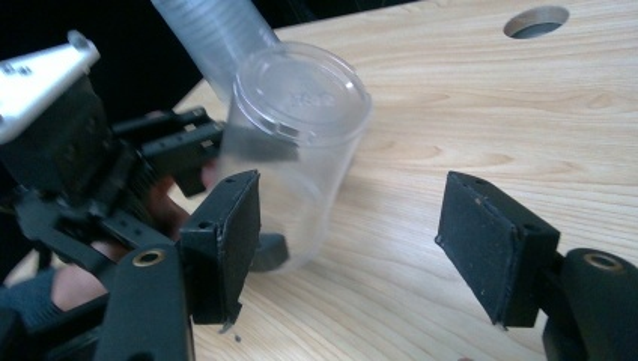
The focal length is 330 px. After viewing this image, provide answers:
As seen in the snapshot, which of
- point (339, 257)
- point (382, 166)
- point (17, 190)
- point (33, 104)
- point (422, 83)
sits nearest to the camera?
point (33, 104)

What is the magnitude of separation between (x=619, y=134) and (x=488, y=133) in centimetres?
7.3

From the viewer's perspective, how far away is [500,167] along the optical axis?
0.727ft

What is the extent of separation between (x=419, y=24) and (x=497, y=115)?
20.0cm

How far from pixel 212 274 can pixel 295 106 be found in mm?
75

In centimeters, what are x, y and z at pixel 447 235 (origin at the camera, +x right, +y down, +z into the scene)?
(4.0, 1.7, 10.1)

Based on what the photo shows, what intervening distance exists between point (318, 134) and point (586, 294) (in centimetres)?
9.0

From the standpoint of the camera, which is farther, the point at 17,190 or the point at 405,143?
the point at 405,143

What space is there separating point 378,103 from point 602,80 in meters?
0.174

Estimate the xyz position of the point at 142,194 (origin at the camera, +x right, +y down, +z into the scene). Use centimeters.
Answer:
(-9.8, 0.8, 18.1)

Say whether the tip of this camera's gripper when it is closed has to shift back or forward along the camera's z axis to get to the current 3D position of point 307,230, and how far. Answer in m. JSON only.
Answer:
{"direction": "forward", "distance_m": 0.041}

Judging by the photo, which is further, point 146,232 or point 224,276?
point 146,232

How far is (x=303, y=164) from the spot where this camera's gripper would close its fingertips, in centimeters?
2.9

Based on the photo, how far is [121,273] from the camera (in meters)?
0.064

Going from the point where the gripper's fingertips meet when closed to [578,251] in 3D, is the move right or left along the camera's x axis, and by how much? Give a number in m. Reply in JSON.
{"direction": "right", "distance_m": 0.047}

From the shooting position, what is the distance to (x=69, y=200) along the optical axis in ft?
0.507

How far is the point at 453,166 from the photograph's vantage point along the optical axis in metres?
0.241

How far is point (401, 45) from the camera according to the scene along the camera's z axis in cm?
38.4

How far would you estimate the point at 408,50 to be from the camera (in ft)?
1.212

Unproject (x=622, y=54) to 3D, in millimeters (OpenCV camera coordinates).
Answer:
(217, -90, 232)

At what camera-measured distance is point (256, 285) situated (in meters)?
0.257

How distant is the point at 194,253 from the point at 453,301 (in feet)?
0.527

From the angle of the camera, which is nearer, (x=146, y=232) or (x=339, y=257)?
(x=146, y=232)

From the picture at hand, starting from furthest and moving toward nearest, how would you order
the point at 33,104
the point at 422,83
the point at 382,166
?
the point at 422,83, the point at 382,166, the point at 33,104

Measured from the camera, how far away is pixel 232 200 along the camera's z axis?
3.27 inches

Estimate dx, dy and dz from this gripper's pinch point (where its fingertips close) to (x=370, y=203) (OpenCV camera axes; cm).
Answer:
(3.2, 0.9, 14.3)

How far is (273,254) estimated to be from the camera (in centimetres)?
14.2
